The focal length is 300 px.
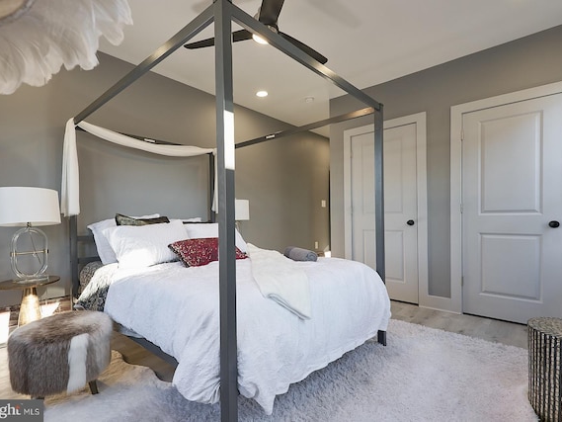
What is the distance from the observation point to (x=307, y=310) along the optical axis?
5.14ft

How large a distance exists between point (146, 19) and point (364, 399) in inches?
123

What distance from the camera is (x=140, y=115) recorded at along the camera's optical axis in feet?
10.7

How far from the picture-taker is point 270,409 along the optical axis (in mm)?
1314

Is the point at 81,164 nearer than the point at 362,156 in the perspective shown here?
Yes

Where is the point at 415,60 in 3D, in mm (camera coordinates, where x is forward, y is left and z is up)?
(3104, -1430, 1594)

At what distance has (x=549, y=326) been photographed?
57.1 inches

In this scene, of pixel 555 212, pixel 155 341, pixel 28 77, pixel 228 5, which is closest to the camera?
pixel 28 77

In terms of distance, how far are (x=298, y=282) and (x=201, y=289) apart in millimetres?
514

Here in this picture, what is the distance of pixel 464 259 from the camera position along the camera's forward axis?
120 inches

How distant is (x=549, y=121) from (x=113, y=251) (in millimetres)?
3962

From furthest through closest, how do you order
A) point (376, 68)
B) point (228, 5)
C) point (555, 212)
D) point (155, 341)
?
point (376, 68), point (555, 212), point (155, 341), point (228, 5)

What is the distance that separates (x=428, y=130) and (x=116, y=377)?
11.8 ft

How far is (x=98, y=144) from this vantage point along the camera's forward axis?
2961 mm

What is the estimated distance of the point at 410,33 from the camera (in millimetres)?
2635

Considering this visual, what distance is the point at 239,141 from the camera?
4.34 metres

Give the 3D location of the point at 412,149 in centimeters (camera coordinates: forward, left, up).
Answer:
(339, -153, 71)

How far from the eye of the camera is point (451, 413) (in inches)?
58.4

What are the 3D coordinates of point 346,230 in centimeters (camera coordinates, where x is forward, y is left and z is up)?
(393, -87, -26)

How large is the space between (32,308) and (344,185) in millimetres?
3347

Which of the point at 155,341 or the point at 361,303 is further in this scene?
the point at 361,303

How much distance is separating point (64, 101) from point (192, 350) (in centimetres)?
264
